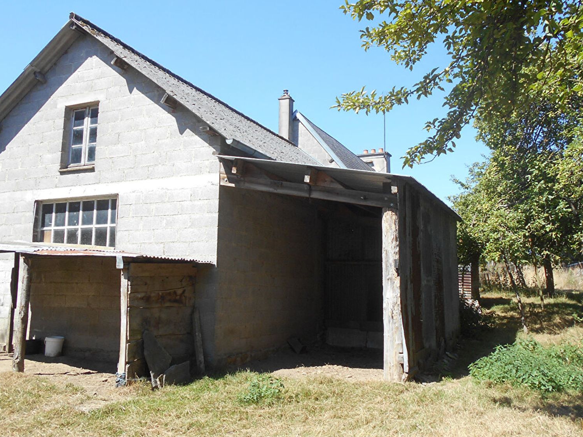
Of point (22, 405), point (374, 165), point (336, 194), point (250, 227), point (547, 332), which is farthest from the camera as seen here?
point (374, 165)

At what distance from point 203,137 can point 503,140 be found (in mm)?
11101

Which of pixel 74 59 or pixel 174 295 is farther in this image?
pixel 74 59

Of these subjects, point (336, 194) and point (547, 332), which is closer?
point (336, 194)

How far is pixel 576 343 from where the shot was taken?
1165 cm

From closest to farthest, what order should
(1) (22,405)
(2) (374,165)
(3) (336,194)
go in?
(1) (22,405)
(3) (336,194)
(2) (374,165)

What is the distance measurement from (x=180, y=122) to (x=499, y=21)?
6.25m

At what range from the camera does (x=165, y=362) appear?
849cm

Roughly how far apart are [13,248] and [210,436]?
5.31 m

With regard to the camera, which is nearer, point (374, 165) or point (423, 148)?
point (423, 148)

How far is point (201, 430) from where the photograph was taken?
630 centimetres

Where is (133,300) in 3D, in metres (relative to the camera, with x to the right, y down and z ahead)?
(-2.48, 1.28, 8.27)

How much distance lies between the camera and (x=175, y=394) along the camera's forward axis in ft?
25.6

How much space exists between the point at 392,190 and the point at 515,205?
833 centimetres

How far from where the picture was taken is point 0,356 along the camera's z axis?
35.2ft

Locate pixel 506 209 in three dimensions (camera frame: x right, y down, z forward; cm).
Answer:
(631, -28, 1548)

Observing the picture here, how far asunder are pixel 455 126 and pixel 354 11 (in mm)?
2041

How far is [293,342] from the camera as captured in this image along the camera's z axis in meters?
11.8

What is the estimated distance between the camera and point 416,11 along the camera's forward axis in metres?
6.59

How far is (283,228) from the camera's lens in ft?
39.3

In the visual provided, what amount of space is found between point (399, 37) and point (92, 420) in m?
6.25

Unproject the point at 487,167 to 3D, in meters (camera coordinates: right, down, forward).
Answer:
(6.57, -1.71, 17.55)

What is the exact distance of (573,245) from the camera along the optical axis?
1541 centimetres
